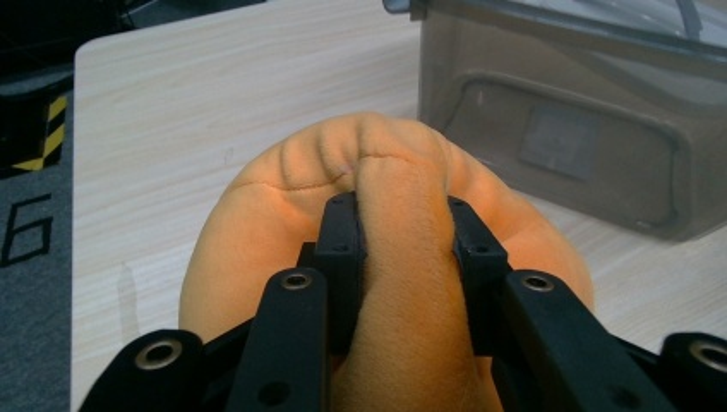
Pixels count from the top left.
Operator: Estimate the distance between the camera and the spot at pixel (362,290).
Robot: Close to 0.083 metres.
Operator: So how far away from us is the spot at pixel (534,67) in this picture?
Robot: Close to 0.190 metres.
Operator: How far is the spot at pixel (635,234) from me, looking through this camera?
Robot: About 0.247 metres.
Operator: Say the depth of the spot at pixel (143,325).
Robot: Roughly 0.214 metres from the viewpoint.
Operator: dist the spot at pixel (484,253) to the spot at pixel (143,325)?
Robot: Straight line: 0.212 metres.
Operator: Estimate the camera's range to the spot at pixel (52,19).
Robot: 1.273 metres.
